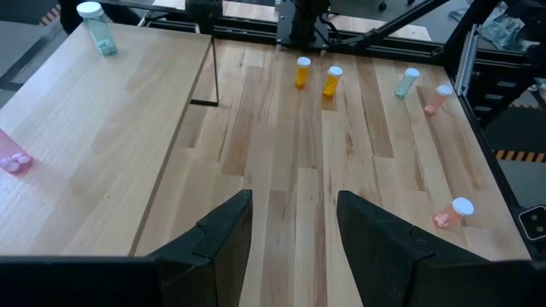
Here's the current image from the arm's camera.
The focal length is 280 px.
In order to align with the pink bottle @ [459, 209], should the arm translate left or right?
right
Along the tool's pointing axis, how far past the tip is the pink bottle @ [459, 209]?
around 245 millimetres
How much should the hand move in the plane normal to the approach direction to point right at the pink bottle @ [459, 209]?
252 millimetres right, 149 millimetres down
